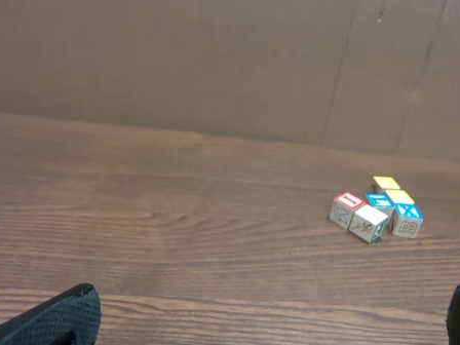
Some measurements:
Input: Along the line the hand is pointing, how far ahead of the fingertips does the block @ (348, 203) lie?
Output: 284 millimeters along the approach axis.
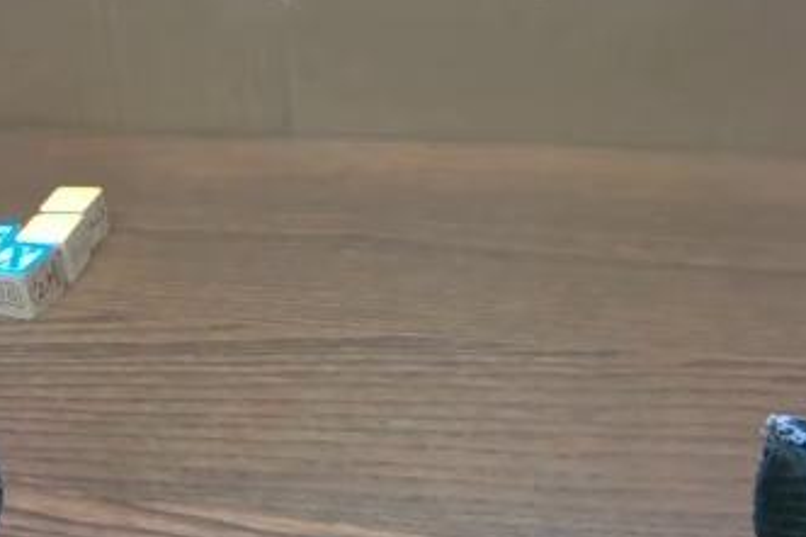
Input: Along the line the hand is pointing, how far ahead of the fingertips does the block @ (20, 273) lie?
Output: 287 millimeters along the approach axis.
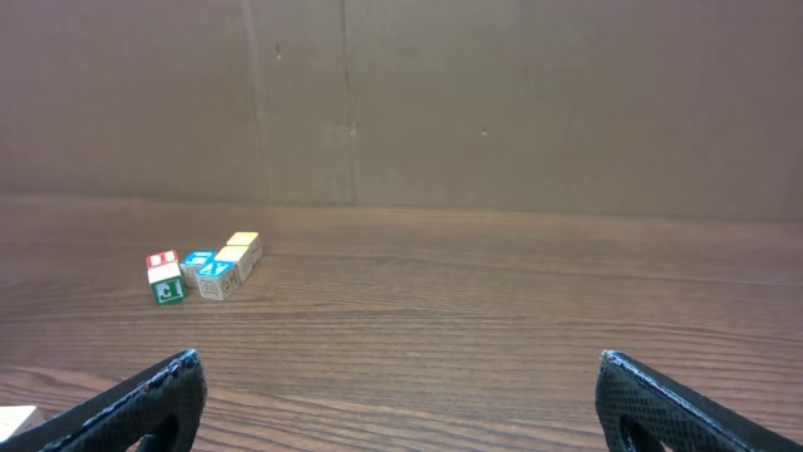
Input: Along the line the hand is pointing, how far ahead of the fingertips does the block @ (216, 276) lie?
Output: 286 millimeters along the approach axis.
